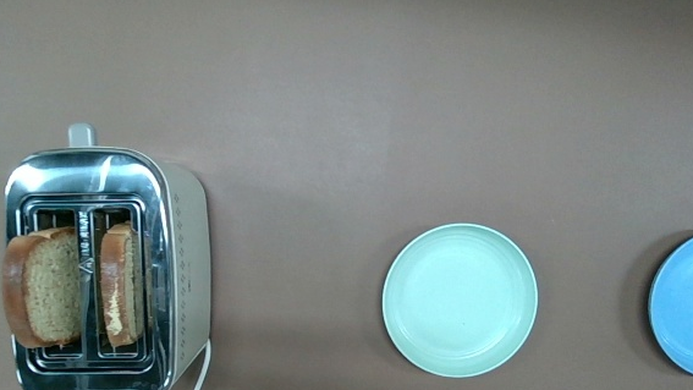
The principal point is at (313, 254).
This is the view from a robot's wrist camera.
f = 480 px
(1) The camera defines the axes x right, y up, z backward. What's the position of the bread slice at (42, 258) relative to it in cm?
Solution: (-23.7, -0.3, -41.1)
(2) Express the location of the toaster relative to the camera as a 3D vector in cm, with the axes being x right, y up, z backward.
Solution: (-20.1, 6.1, -42.7)
